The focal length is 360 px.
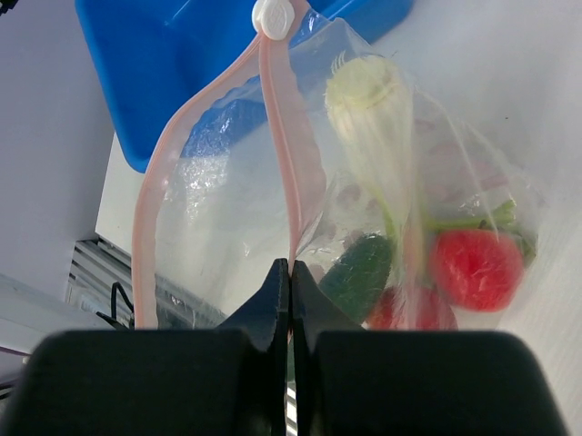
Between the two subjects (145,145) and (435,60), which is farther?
(145,145)

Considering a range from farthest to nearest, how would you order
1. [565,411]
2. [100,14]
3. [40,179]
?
[40,179], [100,14], [565,411]

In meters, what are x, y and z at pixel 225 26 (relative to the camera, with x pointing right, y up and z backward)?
(-0.099, 0.283, -0.511)

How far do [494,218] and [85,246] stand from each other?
70.8 cm

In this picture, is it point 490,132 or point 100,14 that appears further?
point 100,14

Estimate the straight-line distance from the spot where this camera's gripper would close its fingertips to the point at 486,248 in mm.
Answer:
241

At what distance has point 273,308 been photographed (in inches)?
3.64

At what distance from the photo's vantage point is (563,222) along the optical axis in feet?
1.067

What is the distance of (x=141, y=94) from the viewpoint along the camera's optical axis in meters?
0.478

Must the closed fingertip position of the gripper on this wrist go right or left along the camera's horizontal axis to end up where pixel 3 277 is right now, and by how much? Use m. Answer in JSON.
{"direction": "left", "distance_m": 0.273}

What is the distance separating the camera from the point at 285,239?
48.1cm

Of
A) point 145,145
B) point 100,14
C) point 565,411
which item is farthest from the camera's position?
point 100,14

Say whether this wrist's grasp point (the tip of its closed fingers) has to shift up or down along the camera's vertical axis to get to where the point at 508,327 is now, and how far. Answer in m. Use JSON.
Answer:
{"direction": "down", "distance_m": 0.085}

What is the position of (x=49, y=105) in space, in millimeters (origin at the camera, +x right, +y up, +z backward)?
(-405, 192, -582)

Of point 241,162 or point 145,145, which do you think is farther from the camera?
point 241,162

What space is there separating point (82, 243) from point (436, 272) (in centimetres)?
67.4

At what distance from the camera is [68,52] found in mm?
576

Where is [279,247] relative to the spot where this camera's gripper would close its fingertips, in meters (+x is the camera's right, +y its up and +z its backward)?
(-0.019, -0.015, -0.336)

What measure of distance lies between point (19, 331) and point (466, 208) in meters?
0.454

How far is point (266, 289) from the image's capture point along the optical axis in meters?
0.108

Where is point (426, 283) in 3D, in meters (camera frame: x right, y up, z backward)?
(0.124, -0.058, -0.335)

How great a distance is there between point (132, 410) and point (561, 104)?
411 mm

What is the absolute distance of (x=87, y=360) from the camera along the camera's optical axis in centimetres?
3.3

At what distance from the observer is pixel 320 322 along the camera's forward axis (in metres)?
0.083

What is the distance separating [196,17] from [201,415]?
24.41 inches

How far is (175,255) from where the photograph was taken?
0.578 m

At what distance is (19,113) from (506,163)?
0.681 m
